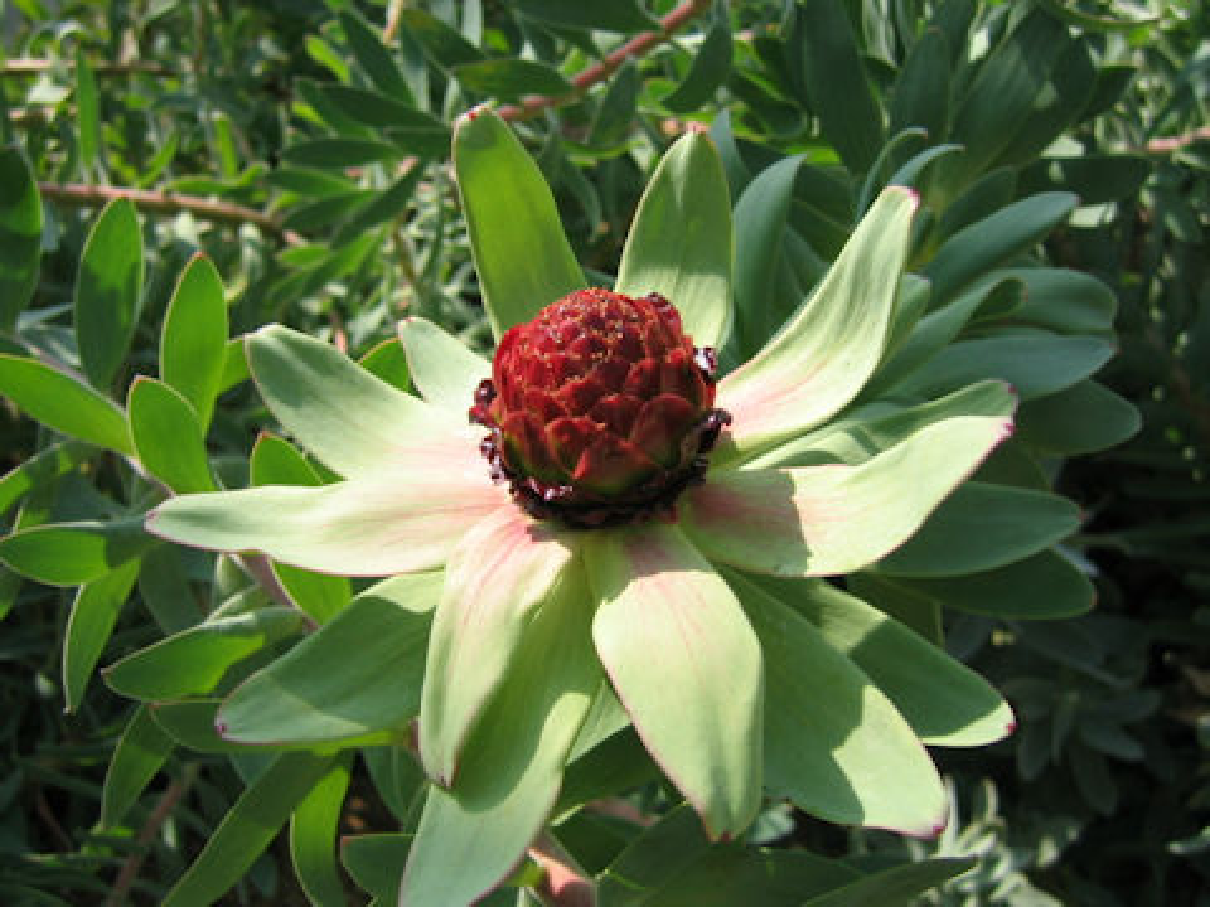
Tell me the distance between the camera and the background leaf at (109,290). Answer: It's about 11.9 inches away.
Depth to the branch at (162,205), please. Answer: I'd say 17.0 inches.
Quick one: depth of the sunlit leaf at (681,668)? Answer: 8.5 inches, roughly.
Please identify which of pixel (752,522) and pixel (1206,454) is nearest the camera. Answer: Pixel (752,522) is the nearer one.
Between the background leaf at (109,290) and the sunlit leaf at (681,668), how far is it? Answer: It comes to 5.1 inches.
